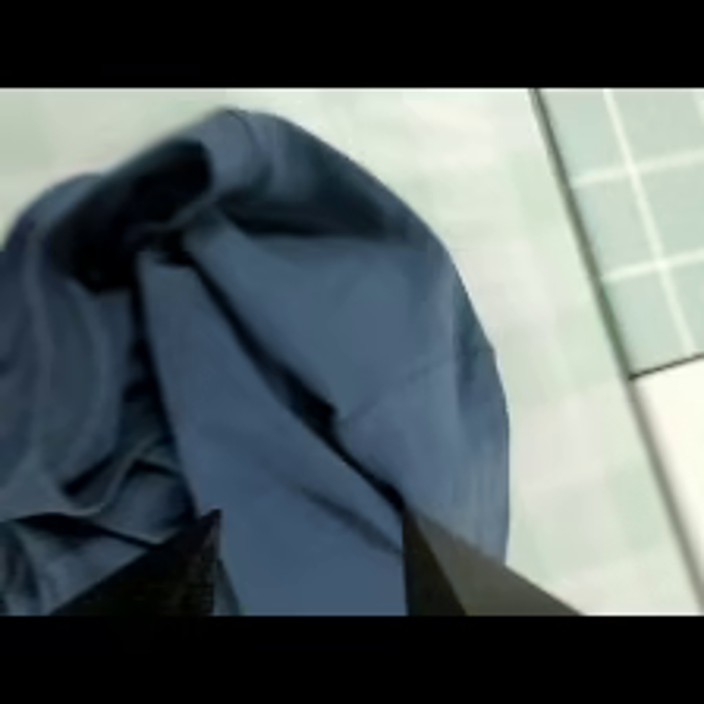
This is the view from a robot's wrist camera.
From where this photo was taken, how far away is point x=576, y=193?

The distance from the camera to point x=576, y=193 is 13.5 inches.

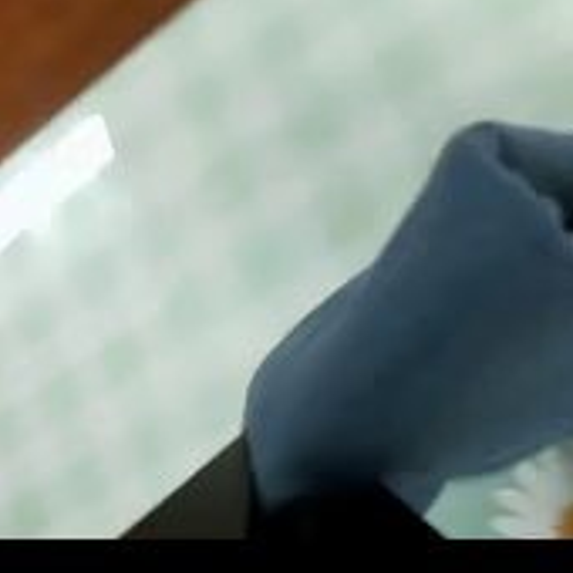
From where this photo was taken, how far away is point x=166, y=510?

The distance from the camera to point x=166, y=510 is 5.4 inches.

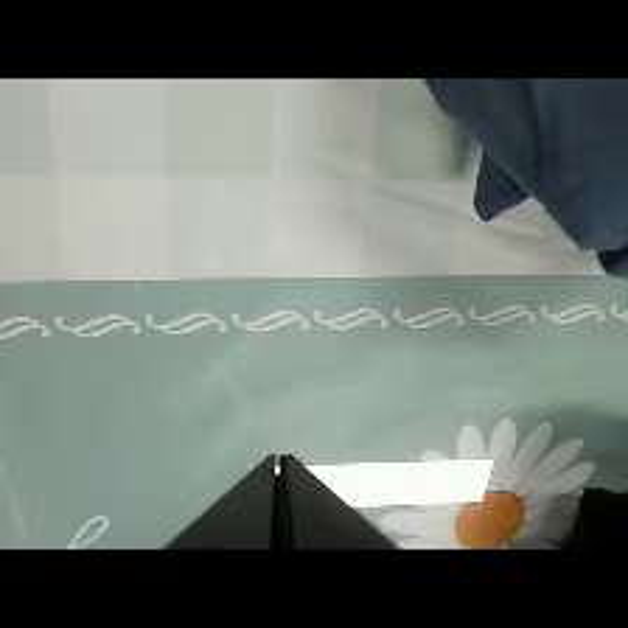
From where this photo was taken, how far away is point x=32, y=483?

The distance from the camera to point x=32, y=483 is 11.7 inches.

